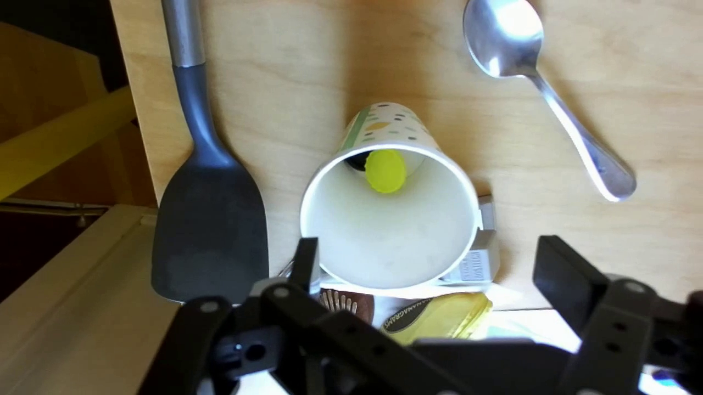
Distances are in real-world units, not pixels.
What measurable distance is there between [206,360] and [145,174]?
4.245 feet

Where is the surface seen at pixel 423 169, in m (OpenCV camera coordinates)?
(0.048, -0.021, 0.281)

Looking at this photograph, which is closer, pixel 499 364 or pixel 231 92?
pixel 499 364

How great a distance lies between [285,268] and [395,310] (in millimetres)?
103

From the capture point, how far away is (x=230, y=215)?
31.1 centimetres

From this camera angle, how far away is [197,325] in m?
0.099

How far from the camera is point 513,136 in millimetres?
288

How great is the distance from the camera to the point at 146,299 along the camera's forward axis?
913 millimetres

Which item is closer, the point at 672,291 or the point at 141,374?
the point at 672,291

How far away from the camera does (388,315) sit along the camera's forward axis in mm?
354

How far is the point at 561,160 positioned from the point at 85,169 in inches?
53.13

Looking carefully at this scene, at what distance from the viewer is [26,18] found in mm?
967

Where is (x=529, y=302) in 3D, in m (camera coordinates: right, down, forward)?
(0.157, 0.092, 0.364)

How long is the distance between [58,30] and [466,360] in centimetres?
124.6

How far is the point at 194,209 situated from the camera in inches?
12.16

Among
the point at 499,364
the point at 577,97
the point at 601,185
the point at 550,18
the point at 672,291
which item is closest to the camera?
the point at 499,364

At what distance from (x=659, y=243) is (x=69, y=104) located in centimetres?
134.3

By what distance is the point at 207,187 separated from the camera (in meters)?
0.306

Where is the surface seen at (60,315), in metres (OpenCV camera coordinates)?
(-0.598, 0.234, 0.821)

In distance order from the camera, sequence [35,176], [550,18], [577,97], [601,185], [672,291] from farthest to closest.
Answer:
[35,176]
[672,291]
[601,185]
[577,97]
[550,18]

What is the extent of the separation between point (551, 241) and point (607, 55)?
0.178 meters

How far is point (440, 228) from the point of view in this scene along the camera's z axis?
0.229 meters

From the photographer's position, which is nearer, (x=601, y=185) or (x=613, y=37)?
(x=613, y=37)
